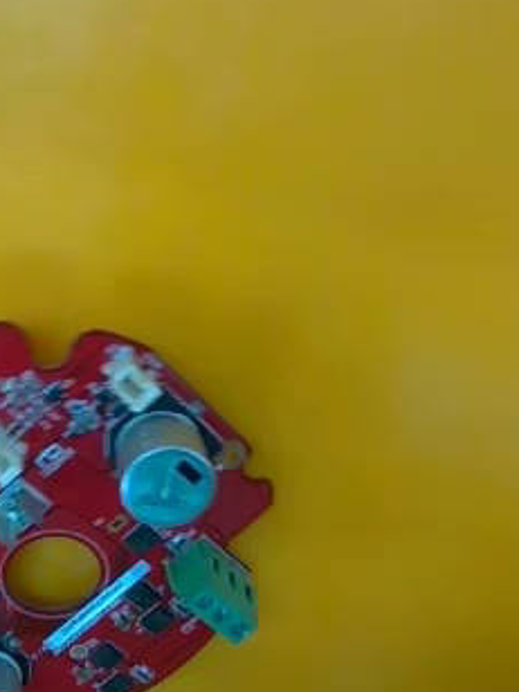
[request] Measure the surface at (x=117, y=212) to the surface at (x=425, y=684), straight line.
[reply] 12.3 centimeters
[request] is the surface at (x=117, y=212) behind the surface at (x=425, y=684) depth-wise
Reply YES or NO.
[reply] NO
[request] the depth at the surface at (x=454, y=113)?
[reply] 16.0 centimeters
[request] Let me know the depth of the surface at (x=156, y=488).
[reply] 14.8 centimeters
